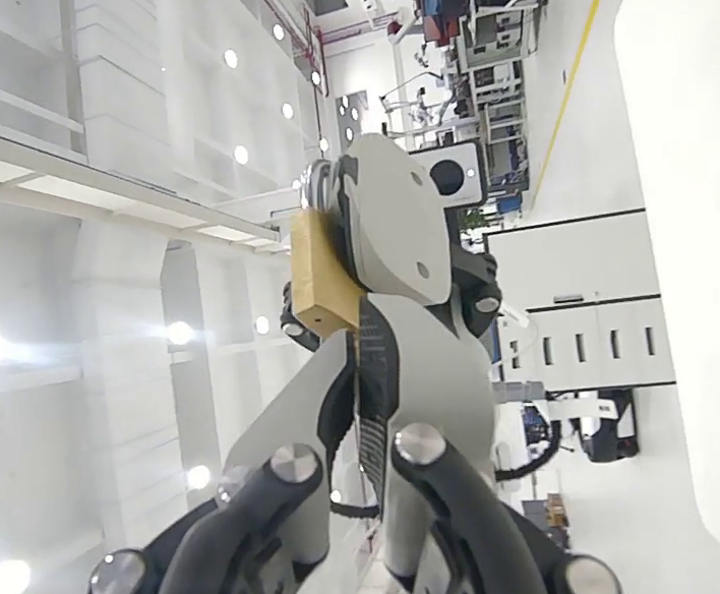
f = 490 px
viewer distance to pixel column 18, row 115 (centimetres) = 288.5
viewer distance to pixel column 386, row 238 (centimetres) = 13.6
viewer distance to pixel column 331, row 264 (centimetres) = 12.8
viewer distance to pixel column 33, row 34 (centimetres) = 310.9
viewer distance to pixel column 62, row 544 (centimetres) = 268.8
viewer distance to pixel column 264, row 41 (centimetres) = 543.4
